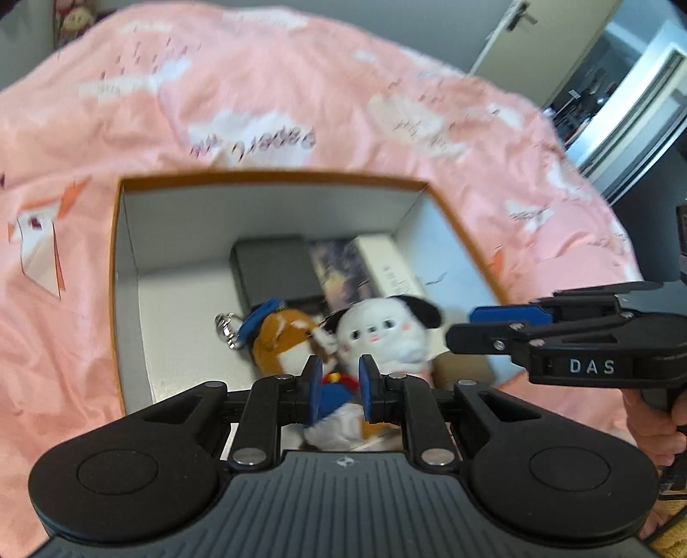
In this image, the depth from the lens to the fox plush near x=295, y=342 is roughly 0.23 meters.
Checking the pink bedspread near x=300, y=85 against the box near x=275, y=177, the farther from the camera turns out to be the pink bedspread.
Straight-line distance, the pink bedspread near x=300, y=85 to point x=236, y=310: 0.33 meters.
